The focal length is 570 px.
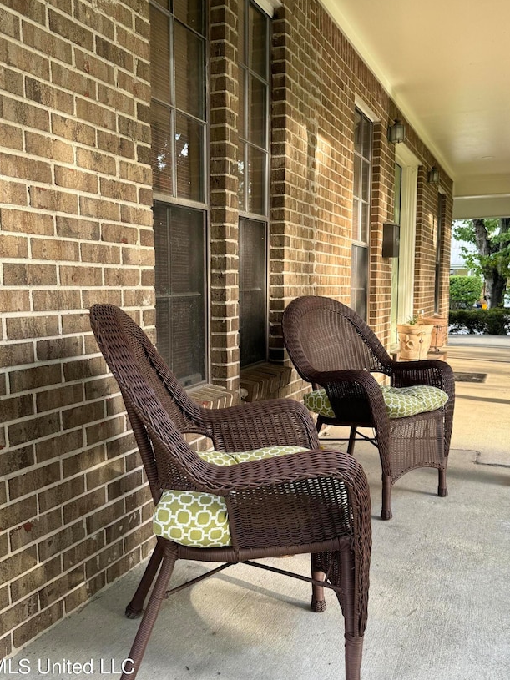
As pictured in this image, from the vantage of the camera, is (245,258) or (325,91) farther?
(325,91)

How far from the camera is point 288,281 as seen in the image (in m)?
3.38

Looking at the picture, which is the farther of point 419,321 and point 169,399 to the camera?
point 419,321

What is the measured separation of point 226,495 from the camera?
1358 millimetres

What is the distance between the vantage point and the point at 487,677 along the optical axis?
1.50 metres

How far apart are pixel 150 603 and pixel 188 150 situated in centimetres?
187

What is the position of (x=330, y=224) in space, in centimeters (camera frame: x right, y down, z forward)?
(54, -82, 408)

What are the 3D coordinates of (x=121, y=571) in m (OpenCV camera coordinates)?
(-0.47, 0.81, 2.00)

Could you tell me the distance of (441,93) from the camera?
5759 mm

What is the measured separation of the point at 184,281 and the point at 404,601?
153 cm

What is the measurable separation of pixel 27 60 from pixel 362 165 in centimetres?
395

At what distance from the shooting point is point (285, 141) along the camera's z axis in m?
3.24

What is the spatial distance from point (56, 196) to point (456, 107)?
5.75 m

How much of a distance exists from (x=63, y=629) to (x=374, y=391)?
1496mm

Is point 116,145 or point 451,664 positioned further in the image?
point 116,145

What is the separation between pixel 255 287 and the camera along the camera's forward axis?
10.6 feet

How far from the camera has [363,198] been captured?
16.9ft

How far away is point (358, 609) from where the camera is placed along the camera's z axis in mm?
1412

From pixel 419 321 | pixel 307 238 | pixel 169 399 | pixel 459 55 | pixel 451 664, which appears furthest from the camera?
pixel 419 321

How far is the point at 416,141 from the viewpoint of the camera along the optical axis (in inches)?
275

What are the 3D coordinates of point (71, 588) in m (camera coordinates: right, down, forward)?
(-0.57, 0.77, 1.78)

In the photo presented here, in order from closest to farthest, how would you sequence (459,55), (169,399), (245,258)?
(169,399) → (245,258) → (459,55)

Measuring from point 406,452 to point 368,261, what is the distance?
2946mm
